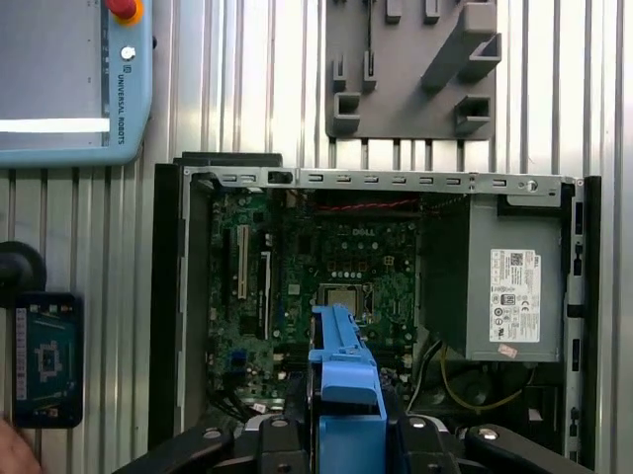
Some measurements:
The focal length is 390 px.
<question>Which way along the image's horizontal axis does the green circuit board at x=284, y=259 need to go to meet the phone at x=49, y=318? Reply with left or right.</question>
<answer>Left.</answer>
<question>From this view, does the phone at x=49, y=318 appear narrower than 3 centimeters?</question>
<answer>No.</answer>
